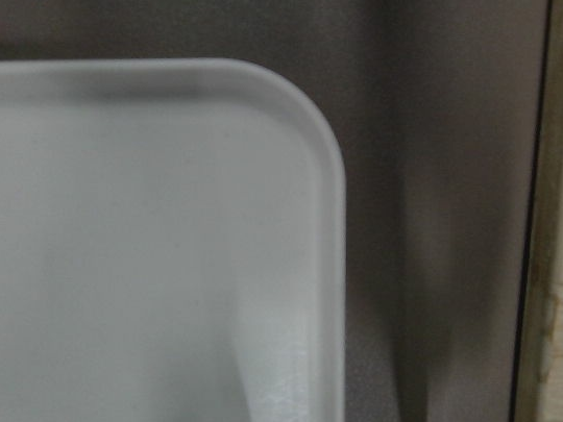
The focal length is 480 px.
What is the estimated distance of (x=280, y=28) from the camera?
0.459 feet

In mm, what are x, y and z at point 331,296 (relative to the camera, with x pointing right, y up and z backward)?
(16, -27, -152)

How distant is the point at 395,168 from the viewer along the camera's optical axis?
0.147 metres

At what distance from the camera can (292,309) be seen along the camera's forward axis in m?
0.152

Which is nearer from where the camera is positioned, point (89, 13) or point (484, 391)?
point (89, 13)

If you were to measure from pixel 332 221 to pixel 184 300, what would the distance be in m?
0.052

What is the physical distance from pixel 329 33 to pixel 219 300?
0.087 m

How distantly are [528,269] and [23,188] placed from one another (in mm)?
158

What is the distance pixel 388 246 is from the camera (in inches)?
5.93

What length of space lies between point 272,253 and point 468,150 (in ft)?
0.224

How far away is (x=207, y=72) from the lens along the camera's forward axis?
0.141 metres

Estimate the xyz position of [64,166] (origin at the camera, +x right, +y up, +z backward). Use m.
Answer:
(-0.063, 0.013, -0.144)

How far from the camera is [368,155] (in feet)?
0.479

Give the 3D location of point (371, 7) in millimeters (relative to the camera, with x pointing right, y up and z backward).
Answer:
(26, 59, -140)

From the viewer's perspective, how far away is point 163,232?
147 millimetres

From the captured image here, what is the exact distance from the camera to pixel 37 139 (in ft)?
0.466

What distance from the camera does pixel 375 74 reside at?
0.468ft

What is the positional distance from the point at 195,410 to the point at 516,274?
0.113m

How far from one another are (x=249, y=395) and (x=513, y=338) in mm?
89
